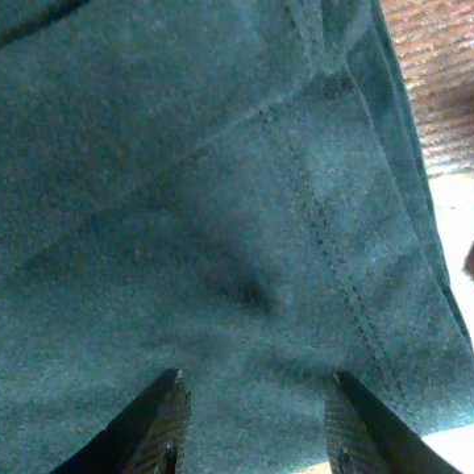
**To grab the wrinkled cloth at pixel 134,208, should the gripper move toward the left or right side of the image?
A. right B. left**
B. left

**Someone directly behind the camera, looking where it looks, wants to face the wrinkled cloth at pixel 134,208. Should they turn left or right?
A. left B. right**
A. left

